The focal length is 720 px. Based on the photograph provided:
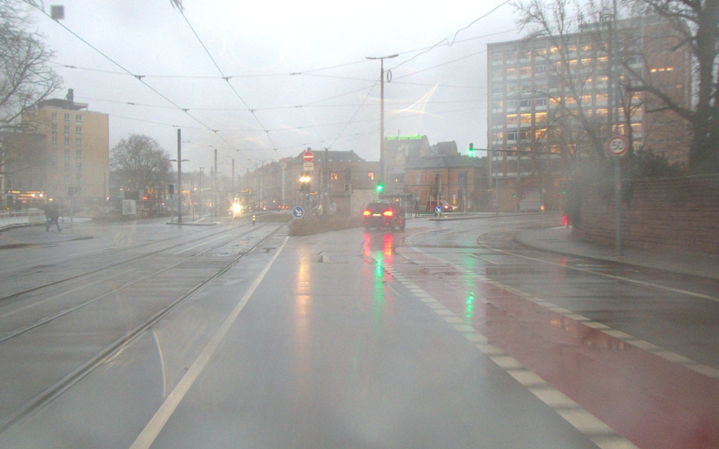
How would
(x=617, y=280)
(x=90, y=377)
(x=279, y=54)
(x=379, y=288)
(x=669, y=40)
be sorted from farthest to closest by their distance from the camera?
(x=279, y=54) > (x=379, y=288) > (x=669, y=40) > (x=617, y=280) > (x=90, y=377)

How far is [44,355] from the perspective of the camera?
716cm

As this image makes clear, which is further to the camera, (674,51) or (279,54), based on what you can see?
(279,54)

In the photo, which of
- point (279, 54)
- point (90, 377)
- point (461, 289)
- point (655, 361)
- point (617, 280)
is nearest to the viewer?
point (90, 377)

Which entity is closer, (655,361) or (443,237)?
(655,361)

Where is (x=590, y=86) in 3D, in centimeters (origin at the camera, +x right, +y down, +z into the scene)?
(723, -413, 2265)

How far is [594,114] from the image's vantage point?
74.4ft

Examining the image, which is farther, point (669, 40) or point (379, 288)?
point (379, 288)

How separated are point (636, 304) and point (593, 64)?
9.76m

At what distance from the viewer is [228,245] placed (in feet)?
120

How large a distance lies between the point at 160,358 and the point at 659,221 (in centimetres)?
2160

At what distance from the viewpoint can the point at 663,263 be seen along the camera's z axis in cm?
2212

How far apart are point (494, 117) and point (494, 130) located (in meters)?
0.40

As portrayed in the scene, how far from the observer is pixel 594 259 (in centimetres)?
2285

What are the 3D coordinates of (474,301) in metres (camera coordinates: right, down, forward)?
(1.89, 1.20, 11.87)

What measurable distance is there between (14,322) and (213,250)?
1065 inches

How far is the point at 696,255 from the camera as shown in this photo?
21.8 m

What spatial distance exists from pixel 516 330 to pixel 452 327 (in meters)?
0.80

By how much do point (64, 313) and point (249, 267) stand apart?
26.6 meters

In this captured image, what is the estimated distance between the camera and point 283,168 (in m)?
37.0

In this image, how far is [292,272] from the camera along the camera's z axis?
36.9 m

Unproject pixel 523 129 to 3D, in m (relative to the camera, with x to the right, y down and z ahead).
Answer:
(5.27, -2.92, 23.17)

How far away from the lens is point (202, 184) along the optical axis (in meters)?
68.2
